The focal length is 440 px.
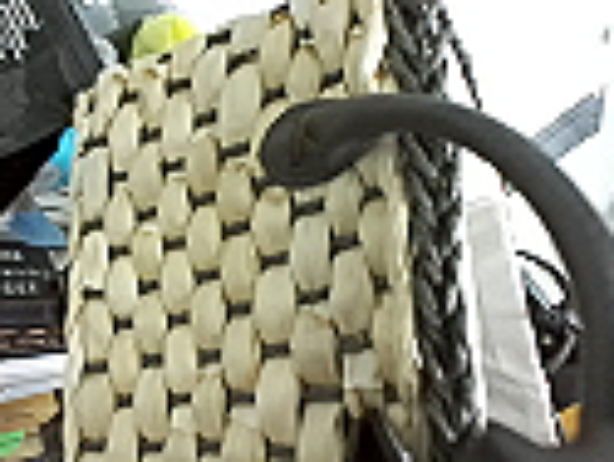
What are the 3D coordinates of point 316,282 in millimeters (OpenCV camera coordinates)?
(2, 12, 103)

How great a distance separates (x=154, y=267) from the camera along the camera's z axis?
0.124m

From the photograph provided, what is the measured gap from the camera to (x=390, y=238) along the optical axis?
10.0cm

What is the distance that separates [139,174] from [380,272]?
0.077 m

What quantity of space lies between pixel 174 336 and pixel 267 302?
30 millimetres

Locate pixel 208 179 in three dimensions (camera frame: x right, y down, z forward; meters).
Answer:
(-0.026, -0.014, 0.121)

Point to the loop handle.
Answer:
(474,184)

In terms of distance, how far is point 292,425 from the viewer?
0.345ft

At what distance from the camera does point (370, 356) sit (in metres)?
0.100

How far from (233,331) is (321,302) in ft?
0.079

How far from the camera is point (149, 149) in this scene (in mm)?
132

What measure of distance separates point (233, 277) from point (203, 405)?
0.108 ft

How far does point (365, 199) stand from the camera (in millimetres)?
103

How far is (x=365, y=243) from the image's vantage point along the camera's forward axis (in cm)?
9.9

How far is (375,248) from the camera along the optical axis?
0.098 m
